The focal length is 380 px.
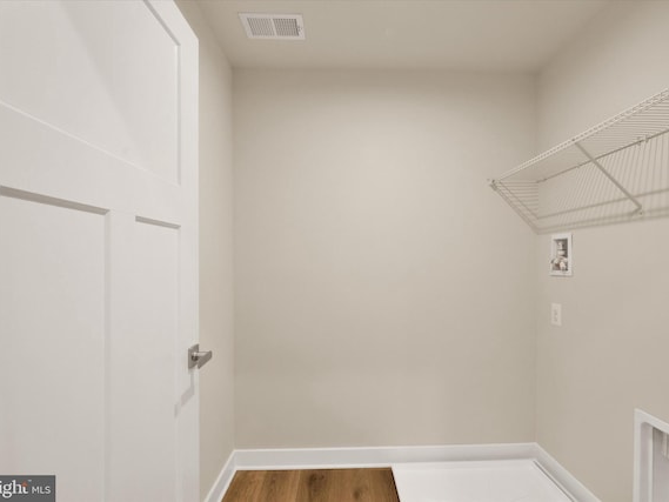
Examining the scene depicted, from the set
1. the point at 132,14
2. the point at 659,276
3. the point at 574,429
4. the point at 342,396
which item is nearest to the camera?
the point at 132,14

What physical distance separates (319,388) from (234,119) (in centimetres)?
169

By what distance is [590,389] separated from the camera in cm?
181

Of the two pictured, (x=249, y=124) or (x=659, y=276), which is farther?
(x=249, y=124)

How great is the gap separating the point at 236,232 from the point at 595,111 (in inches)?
78.0

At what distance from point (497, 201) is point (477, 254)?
1.15ft

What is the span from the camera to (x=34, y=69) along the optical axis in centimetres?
60

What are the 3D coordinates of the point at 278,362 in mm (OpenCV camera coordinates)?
(-335, 669, 2315)

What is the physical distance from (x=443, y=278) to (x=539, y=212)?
71cm

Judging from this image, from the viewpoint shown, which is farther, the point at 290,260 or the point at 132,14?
the point at 290,260

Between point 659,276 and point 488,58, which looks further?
point 488,58

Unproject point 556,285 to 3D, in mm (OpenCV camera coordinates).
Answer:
(1248, 191, 2099)

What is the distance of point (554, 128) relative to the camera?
2.11 meters

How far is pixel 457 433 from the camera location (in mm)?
2304

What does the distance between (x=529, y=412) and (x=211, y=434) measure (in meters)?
1.85

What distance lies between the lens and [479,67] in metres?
2.27

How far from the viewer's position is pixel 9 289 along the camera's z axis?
56 centimetres

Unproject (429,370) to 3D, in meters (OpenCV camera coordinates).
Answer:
(0.58, 0.73, 2.31)

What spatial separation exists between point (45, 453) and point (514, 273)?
2.31 meters

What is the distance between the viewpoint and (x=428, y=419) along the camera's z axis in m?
2.30

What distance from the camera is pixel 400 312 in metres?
2.31

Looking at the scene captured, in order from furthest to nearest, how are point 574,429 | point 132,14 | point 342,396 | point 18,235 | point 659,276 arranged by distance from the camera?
point 342,396, point 574,429, point 659,276, point 132,14, point 18,235

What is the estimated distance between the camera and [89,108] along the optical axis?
2.40ft
